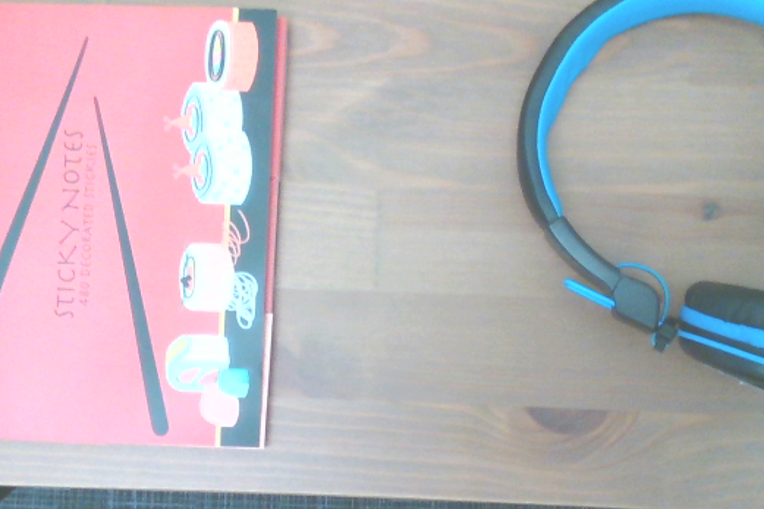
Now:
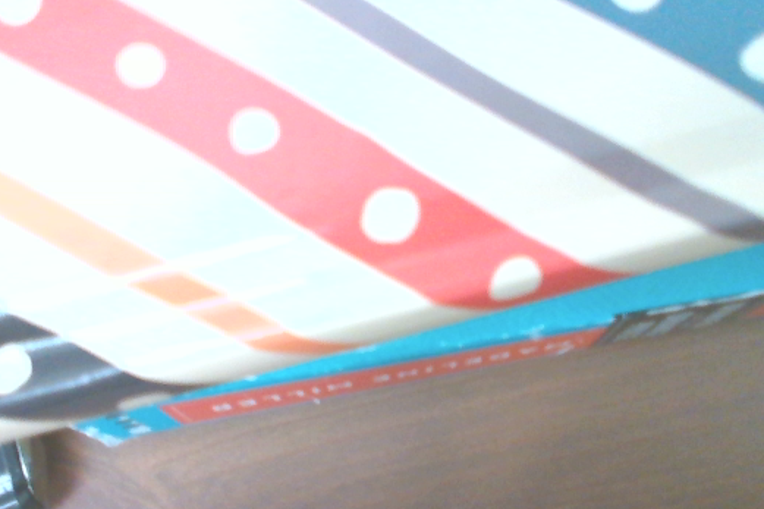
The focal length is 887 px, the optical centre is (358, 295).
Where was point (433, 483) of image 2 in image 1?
out of view
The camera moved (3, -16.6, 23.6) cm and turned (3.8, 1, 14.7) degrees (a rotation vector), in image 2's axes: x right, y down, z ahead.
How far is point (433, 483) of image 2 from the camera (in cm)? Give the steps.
In image 1: out of view, so can't triangulate
Depth ≈ 16.5 cm
